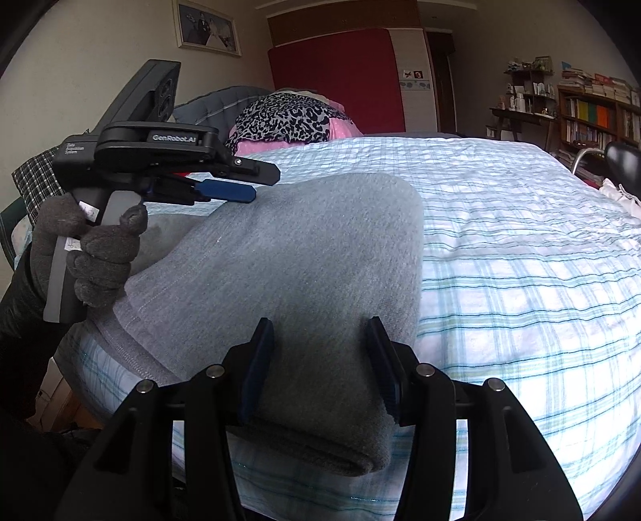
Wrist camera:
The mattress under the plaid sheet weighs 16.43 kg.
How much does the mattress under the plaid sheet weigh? The mattress weighs 16.43 kg.
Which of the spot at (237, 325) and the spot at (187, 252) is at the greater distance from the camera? the spot at (187, 252)
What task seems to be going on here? A piece of grey fabric seems to be getting folded on a bed using grippers.
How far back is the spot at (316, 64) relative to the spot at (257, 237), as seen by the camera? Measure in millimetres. ~2522 millimeters
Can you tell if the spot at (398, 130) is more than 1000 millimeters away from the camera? yes
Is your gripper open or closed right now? Your gripper is open, with its two black fingers spread apart.
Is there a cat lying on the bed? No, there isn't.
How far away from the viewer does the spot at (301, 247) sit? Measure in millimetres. ~178 millimeters
